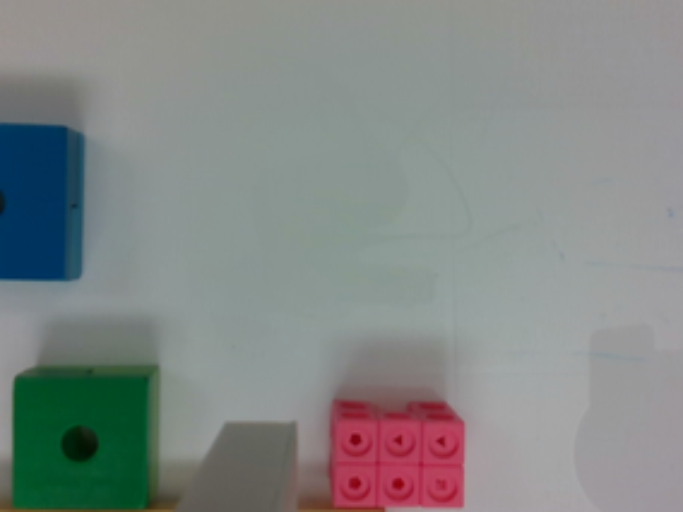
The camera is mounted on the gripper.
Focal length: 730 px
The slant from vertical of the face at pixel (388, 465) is 90°.
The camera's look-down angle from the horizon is 86°.
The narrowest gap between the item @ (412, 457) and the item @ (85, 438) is 8 centimetres.
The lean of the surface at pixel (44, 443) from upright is 89°.
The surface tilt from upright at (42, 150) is 88°.
